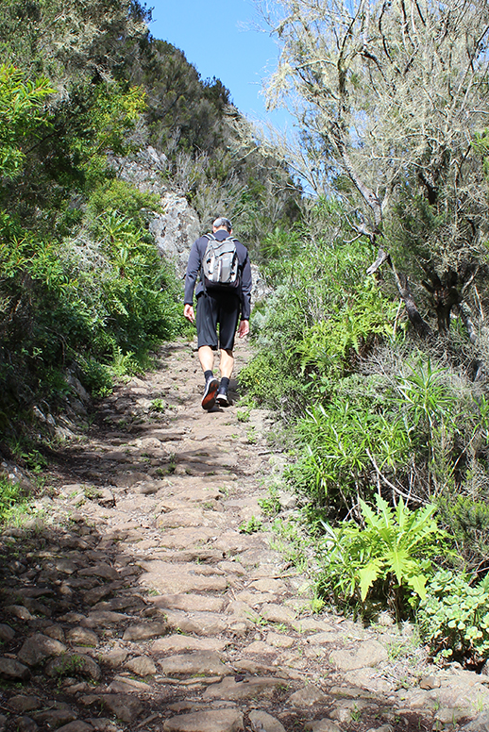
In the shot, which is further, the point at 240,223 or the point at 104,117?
the point at 240,223

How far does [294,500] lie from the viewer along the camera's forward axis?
537 cm

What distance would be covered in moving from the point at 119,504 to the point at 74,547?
90 centimetres

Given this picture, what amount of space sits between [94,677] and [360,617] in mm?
1505

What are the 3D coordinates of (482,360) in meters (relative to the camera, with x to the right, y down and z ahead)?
(1.63, -0.03, 4.86)

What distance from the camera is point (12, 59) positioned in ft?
22.7

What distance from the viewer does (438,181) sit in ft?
18.5

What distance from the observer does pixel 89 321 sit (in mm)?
8106

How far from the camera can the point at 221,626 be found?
360cm

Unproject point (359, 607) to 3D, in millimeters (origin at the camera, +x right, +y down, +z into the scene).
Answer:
(625, 1315, 3819)

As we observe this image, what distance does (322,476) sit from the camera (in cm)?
479

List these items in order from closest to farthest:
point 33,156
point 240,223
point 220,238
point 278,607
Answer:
1. point 278,607
2. point 33,156
3. point 220,238
4. point 240,223

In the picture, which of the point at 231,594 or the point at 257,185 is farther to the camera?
the point at 257,185

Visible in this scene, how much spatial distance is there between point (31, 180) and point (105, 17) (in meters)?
5.30

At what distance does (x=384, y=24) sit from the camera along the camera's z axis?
21.6ft

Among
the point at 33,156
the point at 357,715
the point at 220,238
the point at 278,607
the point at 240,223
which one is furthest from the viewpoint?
the point at 240,223

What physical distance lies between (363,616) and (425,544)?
0.52 meters

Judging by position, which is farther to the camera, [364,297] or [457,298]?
[364,297]

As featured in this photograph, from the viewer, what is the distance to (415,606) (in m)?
3.70

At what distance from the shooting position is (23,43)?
763 cm

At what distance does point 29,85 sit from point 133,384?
17.1 ft

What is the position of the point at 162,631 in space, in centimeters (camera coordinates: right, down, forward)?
(-40, 132, 348)

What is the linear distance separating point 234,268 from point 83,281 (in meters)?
2.09
